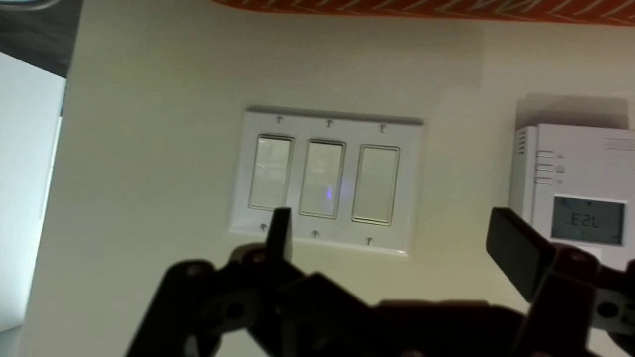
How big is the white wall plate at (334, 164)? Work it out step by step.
Actual size ≈ 15.9 cm
Edges: (238, 165), (416, 187)
Size in pixels = √((416 - 238)² + (187 - 165)²) = 179 px
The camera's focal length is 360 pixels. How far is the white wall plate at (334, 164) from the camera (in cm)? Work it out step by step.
Distance = focal length × actual size / size in pixels = 360 × 15.9 / 179 = 32.0 cm
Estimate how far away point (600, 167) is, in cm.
28.0
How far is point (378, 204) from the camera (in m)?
0.314
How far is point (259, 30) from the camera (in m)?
0.344
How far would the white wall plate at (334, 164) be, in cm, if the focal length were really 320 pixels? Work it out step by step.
Distance = focal length × actual size / size in pixels = 320 × 15.9 / 179 = 28.4 cm
